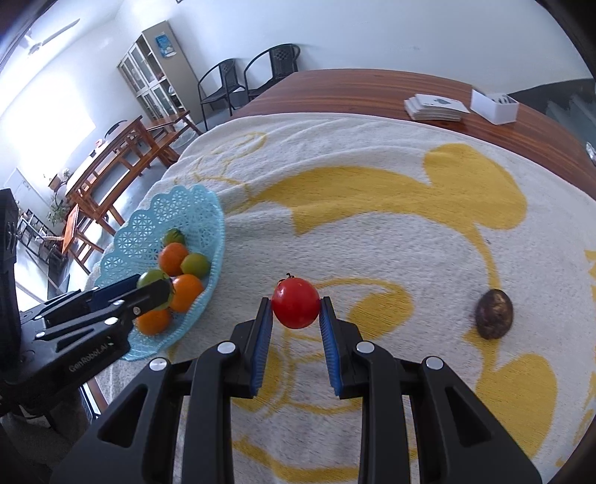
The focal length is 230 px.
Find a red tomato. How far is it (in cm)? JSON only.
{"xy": [294, 301], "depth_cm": 11.1}
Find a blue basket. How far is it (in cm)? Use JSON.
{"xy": [193, 210], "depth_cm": 26.3}
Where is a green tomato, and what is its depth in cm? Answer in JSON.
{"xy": [195, 264], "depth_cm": 21.7}
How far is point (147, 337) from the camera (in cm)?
19.3
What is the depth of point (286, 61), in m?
1.611
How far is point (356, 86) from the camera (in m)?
0.435
